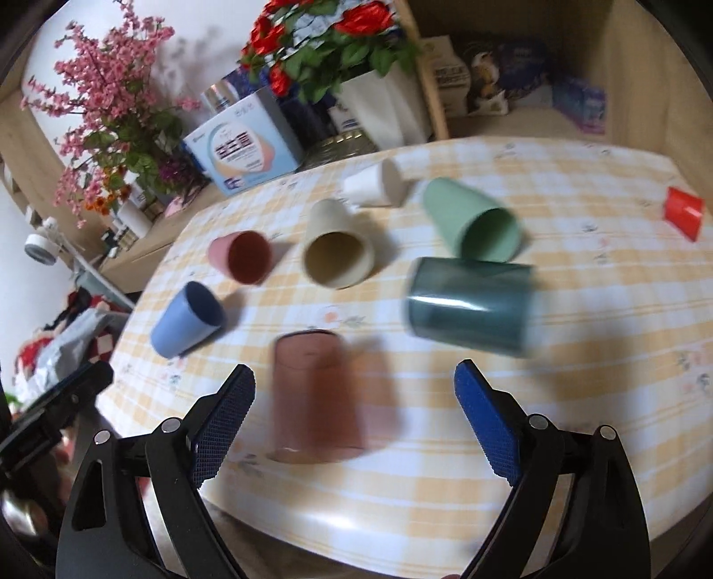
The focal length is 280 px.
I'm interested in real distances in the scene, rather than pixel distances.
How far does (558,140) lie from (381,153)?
1.143 ft

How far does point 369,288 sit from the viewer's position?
0.287 meters

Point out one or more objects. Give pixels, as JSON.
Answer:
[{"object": "translucent brown cup", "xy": [314, 397]}]

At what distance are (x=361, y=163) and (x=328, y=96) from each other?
33.7 cm

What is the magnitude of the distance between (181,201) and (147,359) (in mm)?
841

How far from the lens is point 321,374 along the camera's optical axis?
0.607 feet

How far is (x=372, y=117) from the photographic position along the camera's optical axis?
436mm

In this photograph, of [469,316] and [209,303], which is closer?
[469,316]

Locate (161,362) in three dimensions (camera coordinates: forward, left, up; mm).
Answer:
(345, 298, -105)

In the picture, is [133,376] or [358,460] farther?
[133,376]

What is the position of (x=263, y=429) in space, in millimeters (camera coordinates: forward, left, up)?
(230, 84, -127)

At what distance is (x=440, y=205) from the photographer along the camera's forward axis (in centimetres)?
25.0

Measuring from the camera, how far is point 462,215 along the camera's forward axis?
0.695 ft

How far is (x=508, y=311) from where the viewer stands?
154 millimetres

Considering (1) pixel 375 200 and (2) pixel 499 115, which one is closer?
(1) pixel 375 200

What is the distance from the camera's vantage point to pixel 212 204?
76.6 cm

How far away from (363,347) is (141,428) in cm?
35.3

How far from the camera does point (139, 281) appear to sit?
1.128 meters
